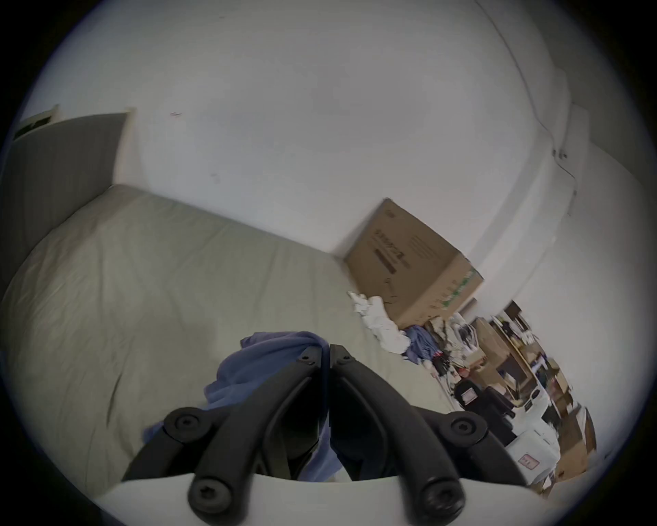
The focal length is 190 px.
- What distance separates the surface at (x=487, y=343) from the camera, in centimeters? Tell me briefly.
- The camera sees the surface at (x=487, y=343) at a depth of 123.8 cm.
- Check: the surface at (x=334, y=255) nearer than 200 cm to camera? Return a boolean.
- true
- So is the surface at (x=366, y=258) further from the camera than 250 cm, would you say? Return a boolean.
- false
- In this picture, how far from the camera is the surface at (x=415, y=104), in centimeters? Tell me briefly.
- In camera coordinates, the surface at (x=415, y=104) has a depth of 79.3 cm.
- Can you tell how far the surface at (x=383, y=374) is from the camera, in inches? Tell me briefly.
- The camera is separated from the surface at (x=383, y=374) by 24.1 in.
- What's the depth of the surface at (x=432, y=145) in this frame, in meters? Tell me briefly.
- Looking through the camera, the surface at (x=432, y=145) is about 0.974 m away.
